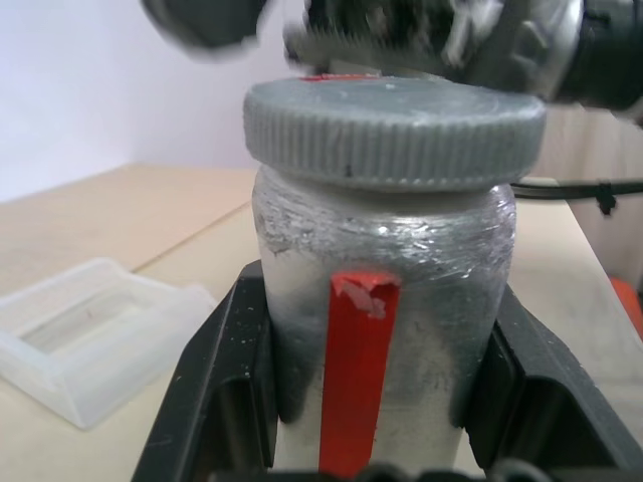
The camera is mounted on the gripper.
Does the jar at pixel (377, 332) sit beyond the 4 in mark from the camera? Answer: no
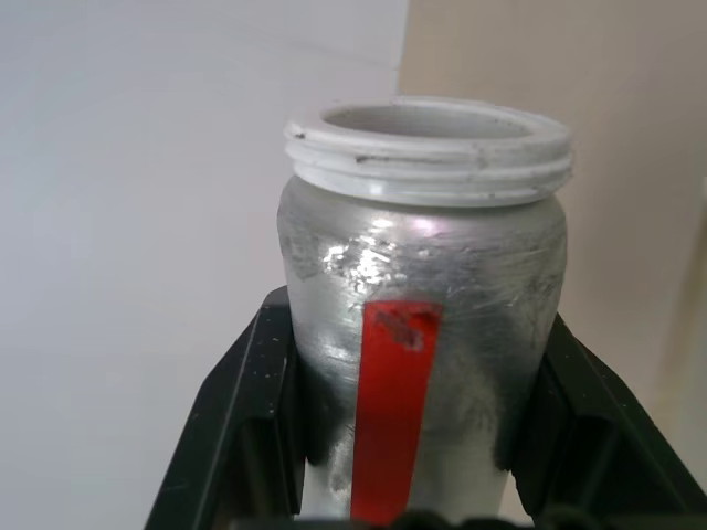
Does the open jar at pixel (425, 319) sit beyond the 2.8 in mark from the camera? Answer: no
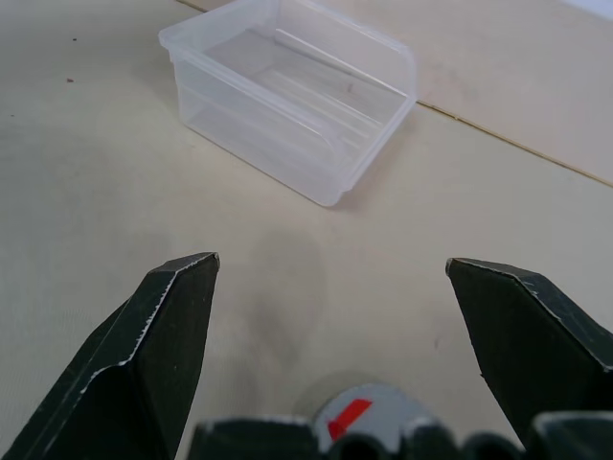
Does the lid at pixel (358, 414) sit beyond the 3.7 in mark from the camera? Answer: yes
